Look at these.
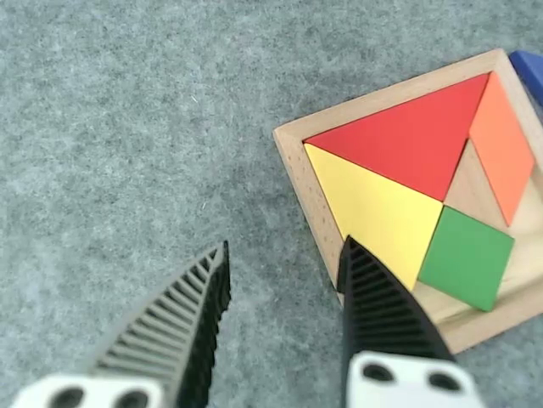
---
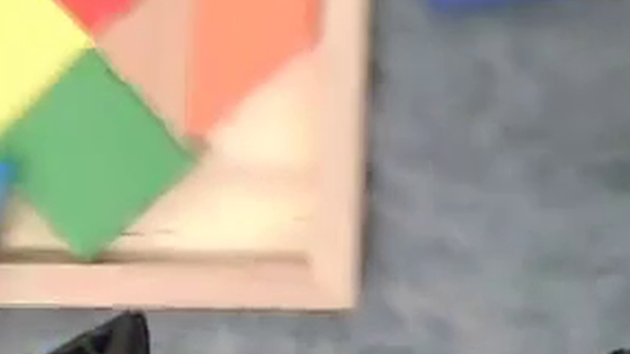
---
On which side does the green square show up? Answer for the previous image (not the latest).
right
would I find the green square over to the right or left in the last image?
left
